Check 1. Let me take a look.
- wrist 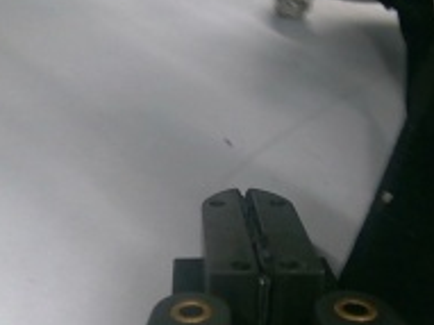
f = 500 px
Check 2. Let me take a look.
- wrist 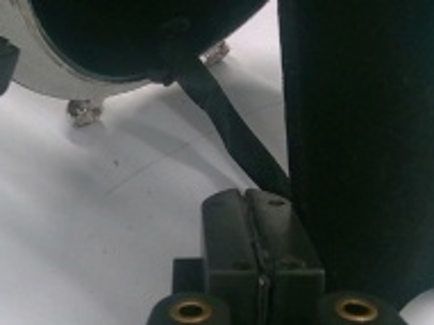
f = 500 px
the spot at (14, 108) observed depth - 6.9 inches.
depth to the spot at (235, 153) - 6.2 inches.
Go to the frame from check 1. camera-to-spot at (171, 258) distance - 4.5 inches.
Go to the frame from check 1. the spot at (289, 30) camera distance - 6.5 inches.
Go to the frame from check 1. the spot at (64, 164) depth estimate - 5.1 inches.
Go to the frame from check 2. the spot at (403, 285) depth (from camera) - 5.1 inches.
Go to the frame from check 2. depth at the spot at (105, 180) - 6.2 inches.
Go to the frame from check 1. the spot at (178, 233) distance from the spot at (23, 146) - 2.0 inches.
